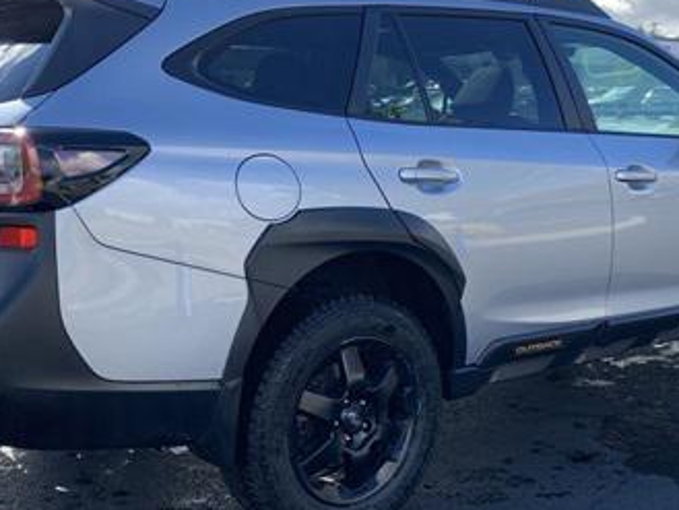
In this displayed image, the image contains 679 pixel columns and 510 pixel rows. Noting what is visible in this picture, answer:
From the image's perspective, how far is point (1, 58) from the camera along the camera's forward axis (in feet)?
11.0

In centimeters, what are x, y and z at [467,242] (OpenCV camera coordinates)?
(45, -4, 365)

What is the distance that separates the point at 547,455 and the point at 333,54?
195cm

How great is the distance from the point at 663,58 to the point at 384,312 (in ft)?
6.92

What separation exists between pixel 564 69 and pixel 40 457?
269 cm

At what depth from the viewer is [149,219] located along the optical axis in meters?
2.95

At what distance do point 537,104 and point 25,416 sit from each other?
2276 mm

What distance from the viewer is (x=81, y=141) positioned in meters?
2.88

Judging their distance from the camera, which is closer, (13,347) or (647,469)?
(13,347)

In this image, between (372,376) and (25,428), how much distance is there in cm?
121

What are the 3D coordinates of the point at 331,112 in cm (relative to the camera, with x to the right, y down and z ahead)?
(-3, -47, 343)

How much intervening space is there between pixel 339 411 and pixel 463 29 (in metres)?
1.55

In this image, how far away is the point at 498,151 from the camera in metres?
3.77

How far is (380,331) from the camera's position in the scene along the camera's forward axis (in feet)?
11.5

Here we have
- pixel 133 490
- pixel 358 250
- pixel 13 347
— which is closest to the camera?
pixel 13 347

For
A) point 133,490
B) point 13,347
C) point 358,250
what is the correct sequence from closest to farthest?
1. point 13,347
2. point 358,250
3. point 133,490

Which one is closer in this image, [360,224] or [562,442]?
[360,224]

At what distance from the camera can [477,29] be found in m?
4.06

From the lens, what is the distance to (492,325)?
3835 millimetres

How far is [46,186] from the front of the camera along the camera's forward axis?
283 cm

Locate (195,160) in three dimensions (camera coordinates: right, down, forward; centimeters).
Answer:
(-42, -28, 303)

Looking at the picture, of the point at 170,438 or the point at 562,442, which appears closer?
the point at 170,438

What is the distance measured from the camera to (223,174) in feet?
10.1
